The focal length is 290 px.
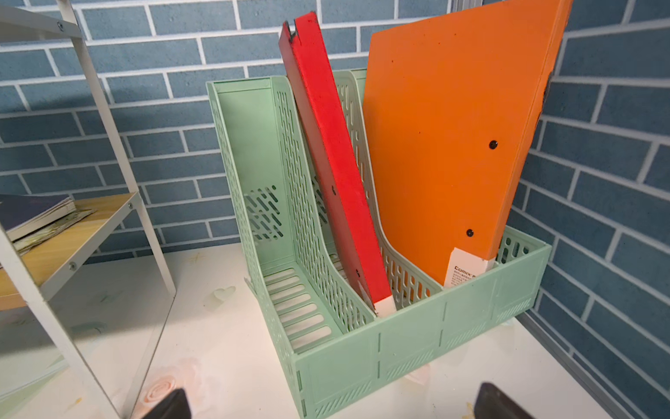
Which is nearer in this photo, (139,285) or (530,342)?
(530,342)

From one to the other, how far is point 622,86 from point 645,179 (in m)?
0.086

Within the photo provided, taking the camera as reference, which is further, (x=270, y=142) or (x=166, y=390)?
(x=270, y=142)

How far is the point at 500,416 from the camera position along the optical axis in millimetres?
78

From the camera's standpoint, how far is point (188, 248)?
1.925 feet

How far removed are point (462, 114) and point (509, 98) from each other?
0.157 ft

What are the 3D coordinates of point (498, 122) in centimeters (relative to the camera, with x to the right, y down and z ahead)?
(15.5, -7.6, 28.8)

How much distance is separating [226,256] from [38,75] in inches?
15.58

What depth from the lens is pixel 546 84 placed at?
262 mm

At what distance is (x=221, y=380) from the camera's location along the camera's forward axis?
0.314 meters

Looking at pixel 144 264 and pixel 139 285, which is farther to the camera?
pixel 144 264

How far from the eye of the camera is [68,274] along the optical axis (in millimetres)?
232

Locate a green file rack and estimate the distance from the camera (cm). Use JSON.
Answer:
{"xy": [355, 365], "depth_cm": 26.1}

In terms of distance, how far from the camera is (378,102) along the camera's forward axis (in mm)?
427

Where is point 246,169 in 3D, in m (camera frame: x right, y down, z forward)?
(-0.128, -0.051, 0.418)

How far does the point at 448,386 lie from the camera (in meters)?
0.297

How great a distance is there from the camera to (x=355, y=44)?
0.486 metres

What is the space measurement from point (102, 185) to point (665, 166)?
0.770 metres
